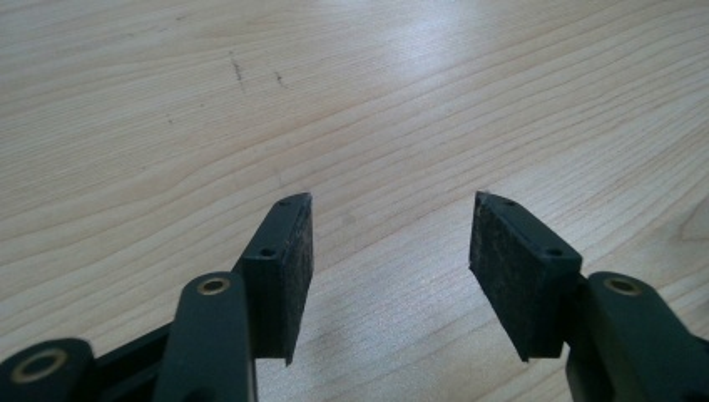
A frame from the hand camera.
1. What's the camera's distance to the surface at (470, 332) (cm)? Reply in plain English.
It's 13.0 centimeters away.
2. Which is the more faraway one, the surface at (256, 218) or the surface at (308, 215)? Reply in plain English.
That's the surface at (256, 218).
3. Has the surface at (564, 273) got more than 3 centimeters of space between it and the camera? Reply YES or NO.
YES
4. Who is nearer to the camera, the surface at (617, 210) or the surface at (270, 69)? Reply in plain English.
Closer: the surface at (617, 210)
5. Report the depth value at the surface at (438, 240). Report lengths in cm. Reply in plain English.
Close to 15.0 centimeters.
